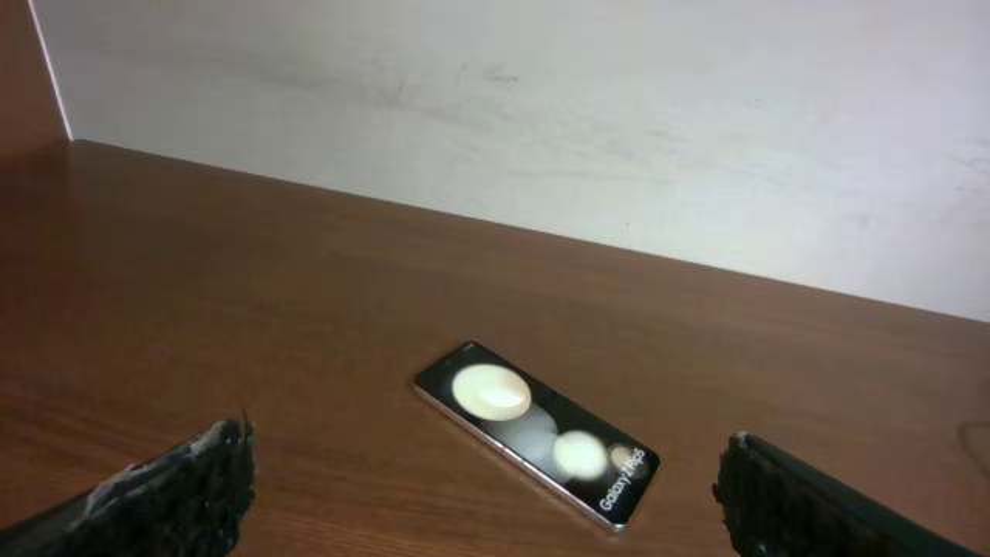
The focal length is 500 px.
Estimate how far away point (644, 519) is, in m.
0.294
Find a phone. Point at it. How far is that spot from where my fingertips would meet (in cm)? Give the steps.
Where the fingertips would meet: pixel (491, 457), depth ≈ 9.5 cm
Phone: pixel (596, 466), depth ≈ 31.3 cm
Ahead = object depth - fingertip depth = 31.3 - 9.5 = 21.8 cm
Right of the fingertips ≈ 6.3 cm
Down from the fingertips ≈ 8.3 cm
Total distance = √(ahead² + right² + down²) = √(21.8² + 6.3² + 8.3²) = 24.2 cm
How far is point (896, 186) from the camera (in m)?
0.565
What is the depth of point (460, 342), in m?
0.408
